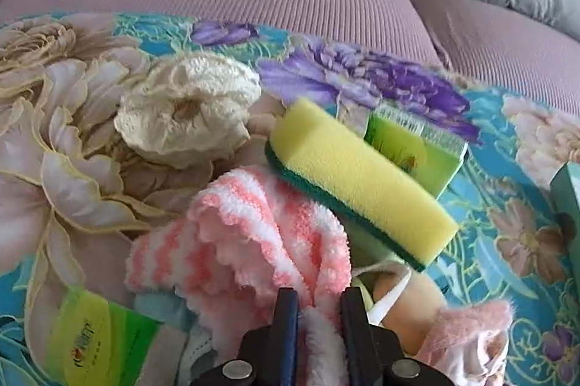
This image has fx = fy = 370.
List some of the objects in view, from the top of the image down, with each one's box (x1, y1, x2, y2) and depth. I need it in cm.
cream scrunchie: [114, 53, 261, 168], 22.5 cm
yellow green sponge: [266, 99, 458, 270], 15.0 cm
green tissue pack: [364, 105, 468, 198], 22.3 cm

